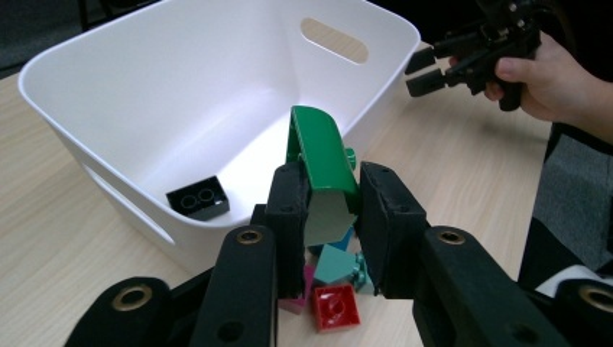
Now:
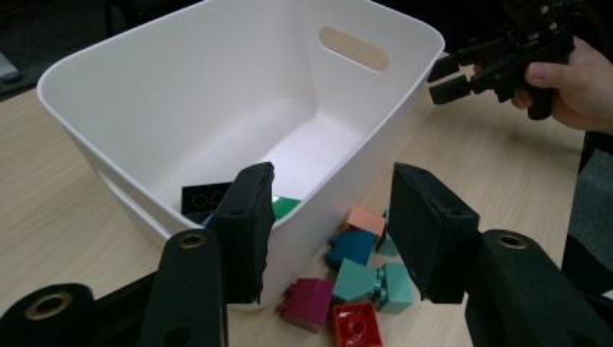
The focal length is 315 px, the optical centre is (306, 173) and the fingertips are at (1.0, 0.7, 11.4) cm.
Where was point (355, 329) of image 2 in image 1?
[335, 310]
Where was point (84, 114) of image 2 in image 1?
[67, 108]
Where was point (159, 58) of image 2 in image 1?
[142, 50]
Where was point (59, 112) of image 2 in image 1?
[42, 106]
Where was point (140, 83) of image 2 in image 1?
[123, 75]
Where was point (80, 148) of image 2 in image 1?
[65, 142]
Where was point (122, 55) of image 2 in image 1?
[104, 48]
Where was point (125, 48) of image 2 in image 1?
[106, 41]
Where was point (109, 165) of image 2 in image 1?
[96, 161]
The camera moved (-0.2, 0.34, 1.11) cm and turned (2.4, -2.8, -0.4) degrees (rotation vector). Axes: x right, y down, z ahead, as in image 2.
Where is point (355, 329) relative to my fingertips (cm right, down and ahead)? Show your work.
Same point in image 1: (335, 310)
Lens distortion: small
Corrected for the turn = (335, 310) rotated by (-2.4, 2.8, 0.4) degrees = (350, 327)
Disparity in x = 350 - 355 = -5 px, too small to triangulate
Estimated depth ~ 24.1 cm
Right of the camera = (x - centre x) * depth / focal length = (355 - 306) * 24.1 / 315 = 3.7 cm
Down from the camera = (y - centre y) * depth / focal length = (329 - 173) * 24.1 / 315 = 11.9 cm
From the fingertips = (right, down, depth) - fingertips = (3.7, 11.9, 24.1) - (1.0, 0.7, 11.4) = (2.7, 11.2, 12.7) cm
Between the fingers? no
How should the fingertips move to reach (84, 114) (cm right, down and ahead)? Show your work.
Same point in image 1: (67, 108)
Lens distortion: small
Corrected for the turn = (67, 108) rotated by (-2.4, 2.8, 0.4) degrees = (92, 122)
Disparity in x = 92 - 84 = 8 px, too small to triangulate
Estimated depth ~ 21.3 cm
Right of the camera ~ -15.2 cm
Down from the camera ~ -4.0 cm
From the fingertips = (right, down, depth) - fingertips = (-15.2, -4.0, 21.3) - (1.0, 0.7, 11.4) = (-16.2, -4.7, 9.9) cm
Between the fingers? no
